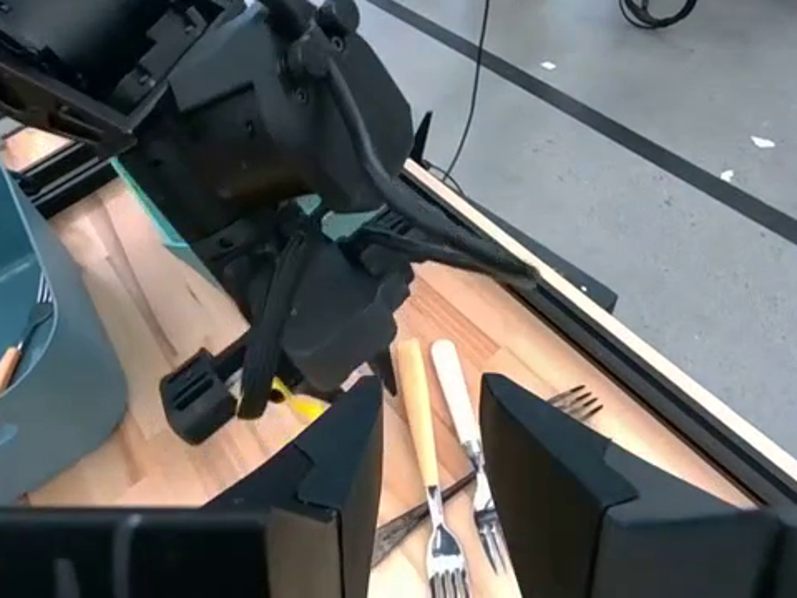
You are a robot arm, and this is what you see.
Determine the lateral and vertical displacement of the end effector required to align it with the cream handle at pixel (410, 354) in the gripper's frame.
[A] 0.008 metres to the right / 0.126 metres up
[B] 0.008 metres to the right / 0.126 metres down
B

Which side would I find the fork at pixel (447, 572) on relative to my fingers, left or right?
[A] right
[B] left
A

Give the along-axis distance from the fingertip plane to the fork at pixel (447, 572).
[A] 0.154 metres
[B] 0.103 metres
A

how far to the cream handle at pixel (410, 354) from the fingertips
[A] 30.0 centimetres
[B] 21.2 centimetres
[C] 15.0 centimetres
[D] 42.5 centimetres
A

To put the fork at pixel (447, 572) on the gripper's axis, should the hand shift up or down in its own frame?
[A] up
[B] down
B

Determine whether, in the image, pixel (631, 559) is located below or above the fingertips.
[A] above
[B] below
B

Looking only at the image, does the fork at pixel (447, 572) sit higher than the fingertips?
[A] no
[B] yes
A

